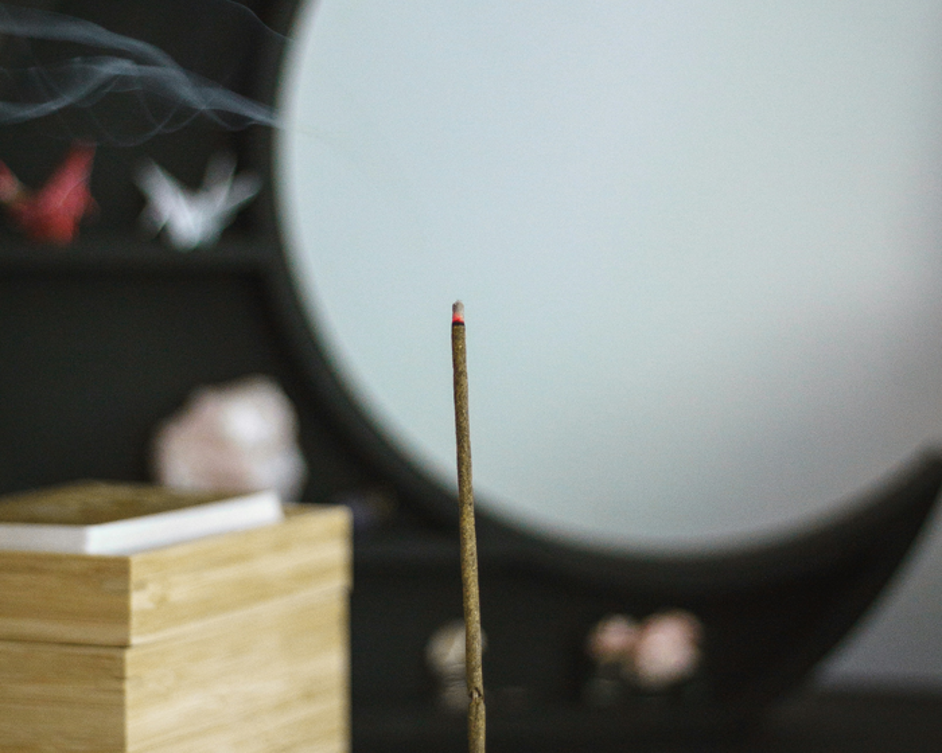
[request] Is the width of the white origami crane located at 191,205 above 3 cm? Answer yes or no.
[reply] Yes.
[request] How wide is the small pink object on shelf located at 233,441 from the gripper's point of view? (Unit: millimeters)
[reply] 74
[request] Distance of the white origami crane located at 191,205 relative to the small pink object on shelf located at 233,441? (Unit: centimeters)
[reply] 12.9
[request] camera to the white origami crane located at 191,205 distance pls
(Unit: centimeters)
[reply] 92.1
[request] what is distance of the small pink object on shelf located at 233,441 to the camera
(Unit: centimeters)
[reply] 89.8
